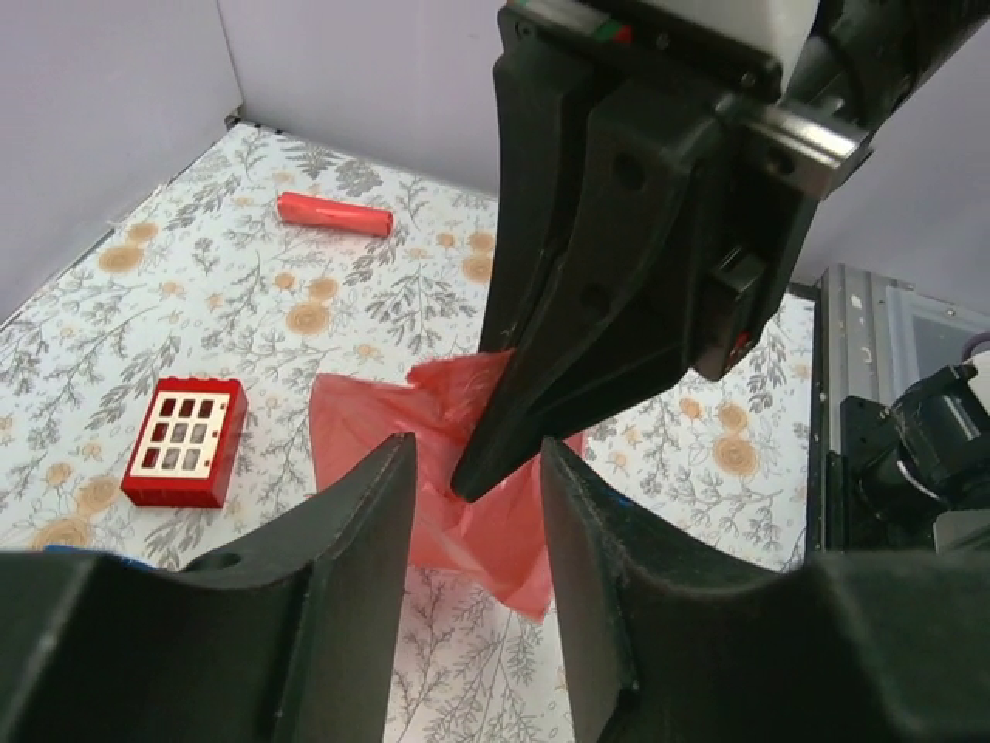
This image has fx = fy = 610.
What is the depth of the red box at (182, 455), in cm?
46.9
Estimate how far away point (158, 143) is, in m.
0.67
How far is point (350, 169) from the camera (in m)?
0.71
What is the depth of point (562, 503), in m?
0.11
